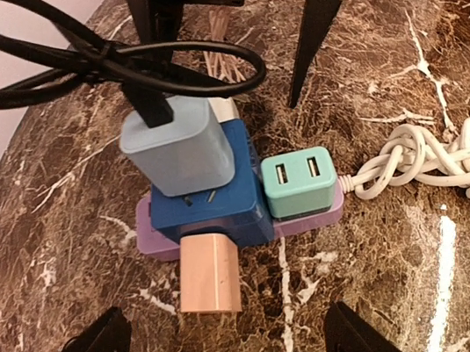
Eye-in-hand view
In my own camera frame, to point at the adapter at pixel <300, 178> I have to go up.
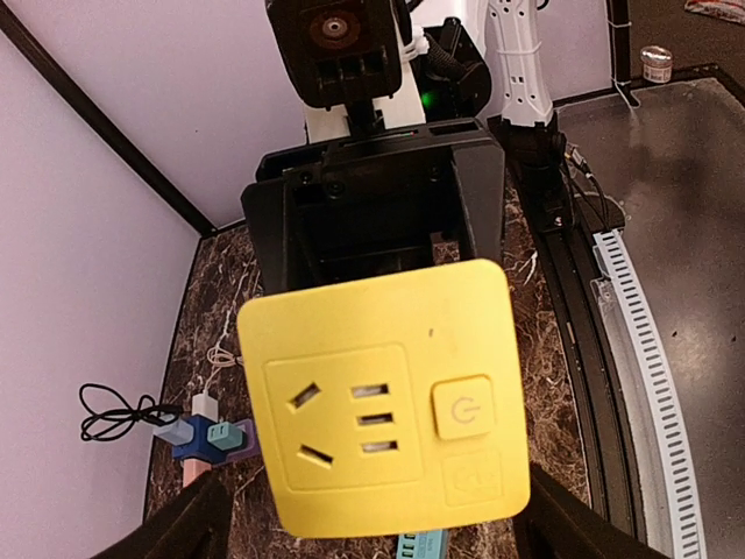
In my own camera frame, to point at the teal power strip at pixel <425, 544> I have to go down.
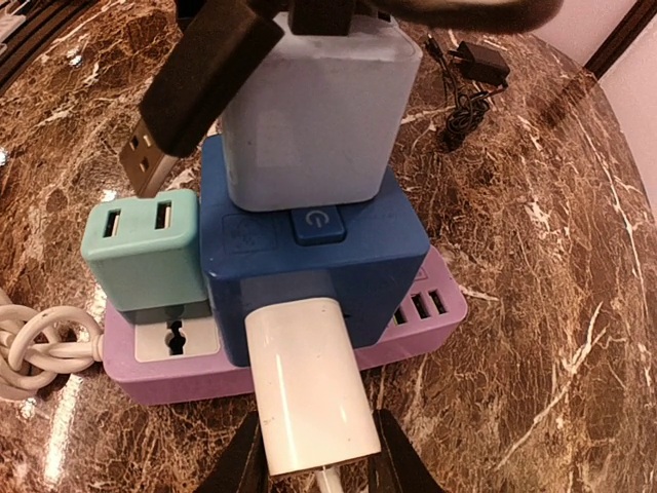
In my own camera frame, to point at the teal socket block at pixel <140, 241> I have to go up.
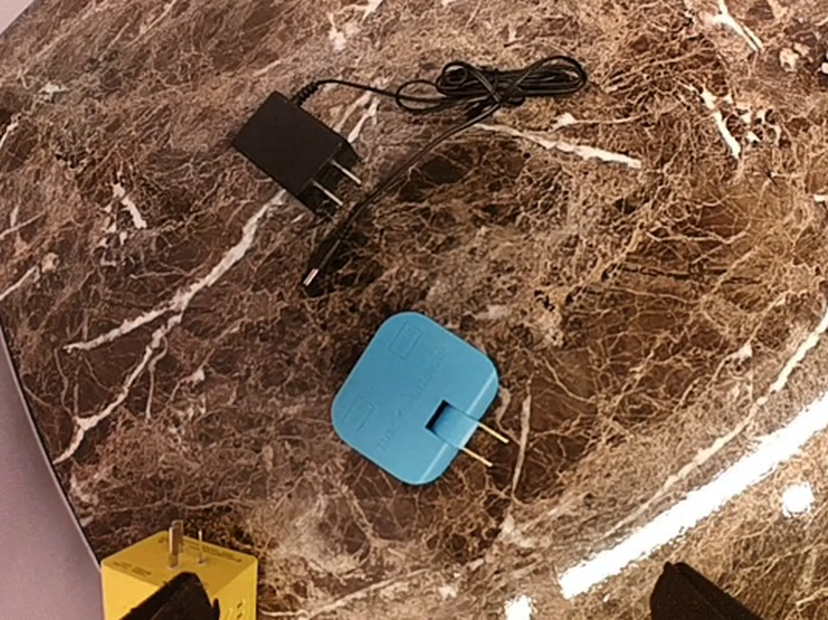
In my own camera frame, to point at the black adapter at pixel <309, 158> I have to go up.
